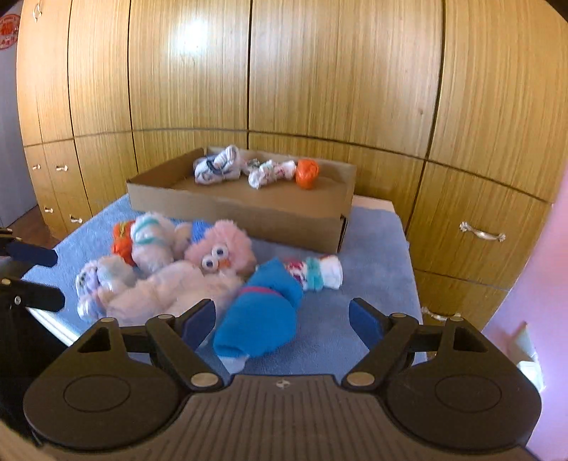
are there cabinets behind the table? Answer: yes, there are wooden cabinets along the back.
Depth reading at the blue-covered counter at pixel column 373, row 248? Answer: That's 12.1 inches.
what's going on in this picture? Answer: a gripper is facing a bluish table with a pile of soft-looking colorful items and an open brown box, with wooden cabinets behind.
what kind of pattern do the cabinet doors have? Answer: a wood grain
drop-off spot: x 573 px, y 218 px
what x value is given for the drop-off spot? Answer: 573 px
